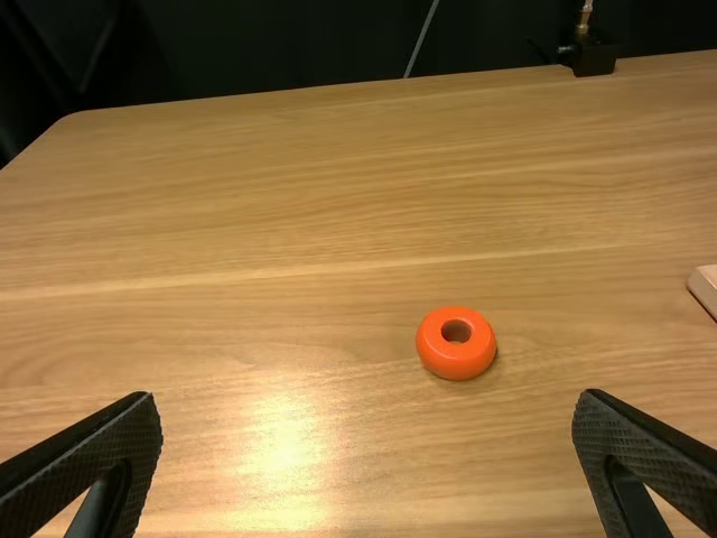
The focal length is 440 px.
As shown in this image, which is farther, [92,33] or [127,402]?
[92,33]

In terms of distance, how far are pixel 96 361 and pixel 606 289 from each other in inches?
12.73

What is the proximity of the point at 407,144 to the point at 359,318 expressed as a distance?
0.753 feet

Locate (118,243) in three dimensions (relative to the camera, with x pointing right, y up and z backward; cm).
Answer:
(-20.1, 1.9, -35.8)

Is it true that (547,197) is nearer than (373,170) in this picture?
Yes

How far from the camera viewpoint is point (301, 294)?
298mm

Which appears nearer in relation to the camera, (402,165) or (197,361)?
(197,361)

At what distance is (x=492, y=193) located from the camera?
1.194ft

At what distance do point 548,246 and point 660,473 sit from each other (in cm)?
26.9

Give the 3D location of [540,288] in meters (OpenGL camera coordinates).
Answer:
(0.115, -0.014, -0.282)

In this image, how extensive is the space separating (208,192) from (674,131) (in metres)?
0.443

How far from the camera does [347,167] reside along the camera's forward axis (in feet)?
1.357

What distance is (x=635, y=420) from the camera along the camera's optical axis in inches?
2.75

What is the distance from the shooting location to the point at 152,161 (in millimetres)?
459

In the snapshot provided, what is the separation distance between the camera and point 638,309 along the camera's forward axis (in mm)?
262

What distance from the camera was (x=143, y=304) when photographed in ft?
0.998

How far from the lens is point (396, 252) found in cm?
32.0
